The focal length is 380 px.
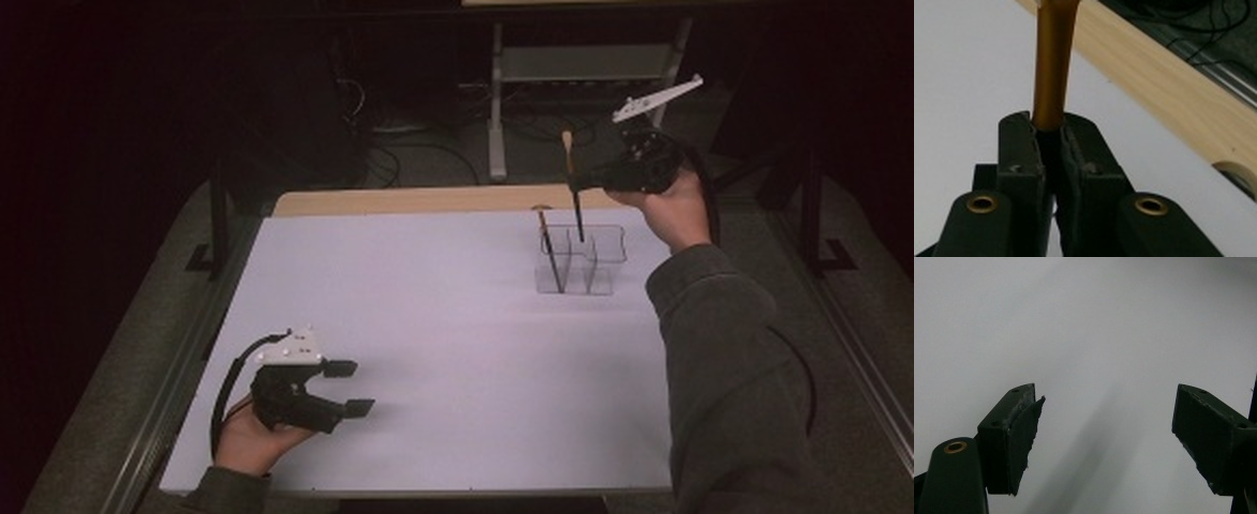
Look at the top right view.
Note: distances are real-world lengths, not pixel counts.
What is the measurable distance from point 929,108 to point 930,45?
0.326 ft

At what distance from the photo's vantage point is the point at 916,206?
321 mm

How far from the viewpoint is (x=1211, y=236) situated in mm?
334

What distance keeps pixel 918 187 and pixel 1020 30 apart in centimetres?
22.7

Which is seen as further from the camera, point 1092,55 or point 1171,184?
point 1092,55

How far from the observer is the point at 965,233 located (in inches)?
2.39

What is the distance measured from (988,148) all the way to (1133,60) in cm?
20.8

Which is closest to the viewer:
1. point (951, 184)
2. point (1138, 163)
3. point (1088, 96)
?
point (951, 184)

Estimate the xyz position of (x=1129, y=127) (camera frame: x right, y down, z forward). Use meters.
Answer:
(0.040, -0.001, 0.388)

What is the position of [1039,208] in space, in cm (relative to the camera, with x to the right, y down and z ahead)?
(-0.9, 1.6, 7.8)

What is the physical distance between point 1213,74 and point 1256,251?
115.5 cm

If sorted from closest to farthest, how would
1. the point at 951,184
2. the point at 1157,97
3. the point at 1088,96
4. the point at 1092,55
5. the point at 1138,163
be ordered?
1. the point at 951,184
2. the point at 1138,163
3. the point at 1088,96
4. the point at 1157,97
5. the point at 1092,55

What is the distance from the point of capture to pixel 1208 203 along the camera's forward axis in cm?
35.0

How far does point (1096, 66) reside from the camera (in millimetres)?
462

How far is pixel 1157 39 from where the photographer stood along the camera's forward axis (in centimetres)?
150.0

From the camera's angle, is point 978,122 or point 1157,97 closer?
point 978,122

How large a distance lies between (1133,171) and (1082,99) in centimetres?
9.2

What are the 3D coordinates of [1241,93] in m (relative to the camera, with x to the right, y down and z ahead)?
(0.496, -0.114, 1.370)

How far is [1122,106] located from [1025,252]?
1.082 ft

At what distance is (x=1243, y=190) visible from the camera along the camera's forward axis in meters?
0.381

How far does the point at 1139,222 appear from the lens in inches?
2.70

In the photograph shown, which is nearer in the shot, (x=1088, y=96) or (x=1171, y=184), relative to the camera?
(x=1171, y=184)

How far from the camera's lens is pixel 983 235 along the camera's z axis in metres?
0.061
